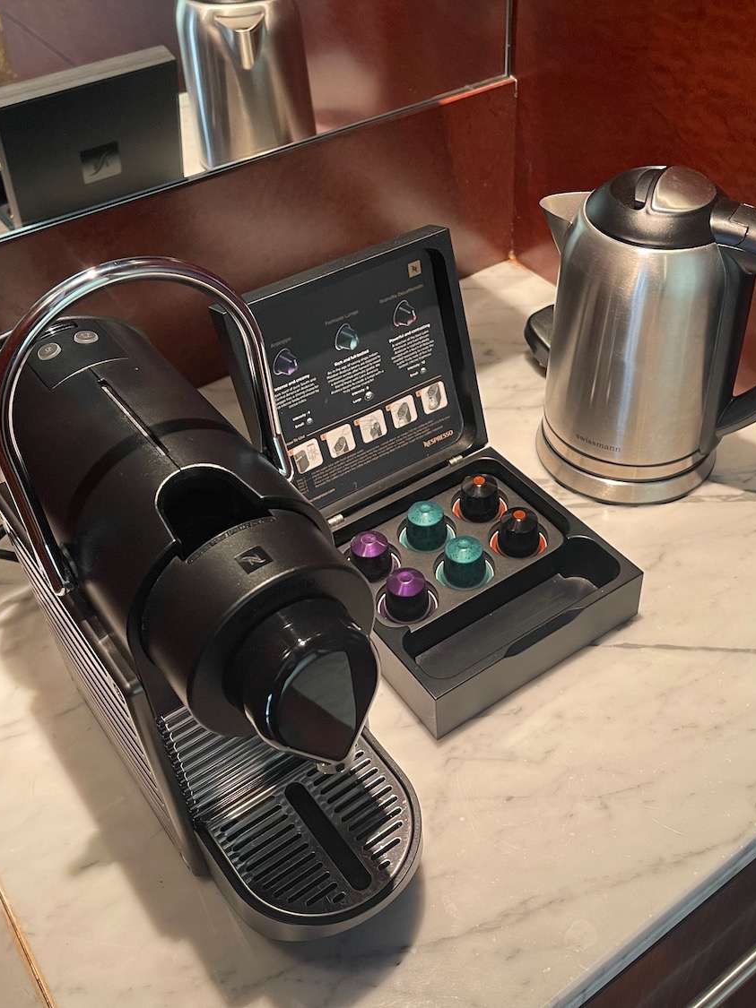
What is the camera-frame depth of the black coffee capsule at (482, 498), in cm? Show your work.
Opposite edges: (480, 474), (480, 522)
Real size across the line of sight: about 3.6 cm
Size in the image = 522 - 474 = 48 px
Focal length: about 990 px
Depth = focal length * real size / size in the image = 990 * 3.6 / 48 = 74.2 cm
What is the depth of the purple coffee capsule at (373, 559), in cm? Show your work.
Opposite edges: (355, 535), (388, 573)
Real size across the line of sight: about 3.5 cm
Size in the image = sqrt((388 - 355)^2 + (573 - 535)^2) = 50 px
Depth = focal length * real size / size in the image = 990 * 3.5 / 50 = 69.3 cm
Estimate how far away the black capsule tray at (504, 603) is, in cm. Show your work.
Opposite edges: (382, 676), (602, 537)
Real size across the line of sight: about 18.6 cm
Size in the image = sqrt((602 - 382)^2 + (676 - 537)^2) = 260 px
Depth = focal length * real size / size in the image = 990 * 18.6 / 260 = 70.8 cm
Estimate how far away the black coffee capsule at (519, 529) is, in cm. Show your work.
Opposite edges: (519, 507), (519, 558)
Real size across the line of sight: about 3.7 cm
Size in the image = 558 - 507 = 51 px
Depth = focal length * real size / size in the image = 990 * 3.7 / 51 = 71.8 cm
